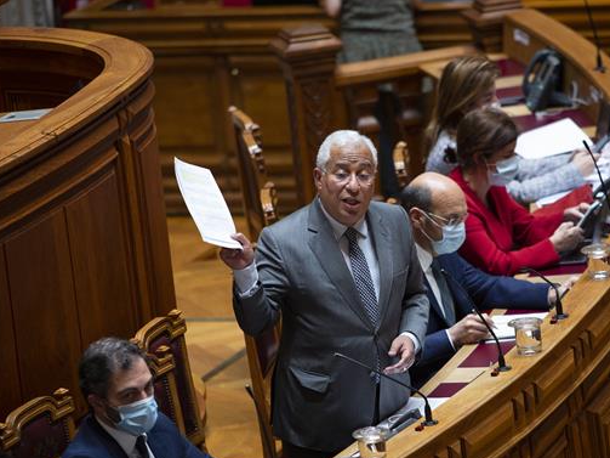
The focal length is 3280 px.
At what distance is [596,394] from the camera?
8784mm

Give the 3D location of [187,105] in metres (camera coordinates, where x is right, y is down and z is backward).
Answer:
(-0.66, -0.69, -18.41)

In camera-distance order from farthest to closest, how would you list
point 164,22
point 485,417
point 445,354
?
point 164,22
point 445,354
point 485,417

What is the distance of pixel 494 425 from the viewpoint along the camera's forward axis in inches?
301

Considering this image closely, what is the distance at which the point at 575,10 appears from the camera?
16847 mm

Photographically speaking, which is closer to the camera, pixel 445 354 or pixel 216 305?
pixel 445 354

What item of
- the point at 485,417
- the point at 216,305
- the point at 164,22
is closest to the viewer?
the point at 485,417

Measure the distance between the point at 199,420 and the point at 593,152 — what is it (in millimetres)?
2754

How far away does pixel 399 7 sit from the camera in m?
16.7

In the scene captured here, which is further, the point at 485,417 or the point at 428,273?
the point at 428,273

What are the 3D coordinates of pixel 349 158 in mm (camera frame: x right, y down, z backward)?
(118, -185, -8618)

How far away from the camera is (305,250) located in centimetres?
866

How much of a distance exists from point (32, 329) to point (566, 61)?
559 centimetres

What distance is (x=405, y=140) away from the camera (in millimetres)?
14700

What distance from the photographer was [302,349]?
875 centimetres

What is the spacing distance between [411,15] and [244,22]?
1.41 metres

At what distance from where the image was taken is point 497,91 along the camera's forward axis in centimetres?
1406

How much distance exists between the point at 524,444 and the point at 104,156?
6.74ft

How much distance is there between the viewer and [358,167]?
865 cm

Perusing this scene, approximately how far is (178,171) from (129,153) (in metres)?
1.97

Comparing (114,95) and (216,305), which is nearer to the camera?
(114,95)

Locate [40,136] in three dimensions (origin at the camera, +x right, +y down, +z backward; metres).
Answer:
(-0.69, -0.24, -8.54)

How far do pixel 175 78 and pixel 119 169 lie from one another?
342 inches
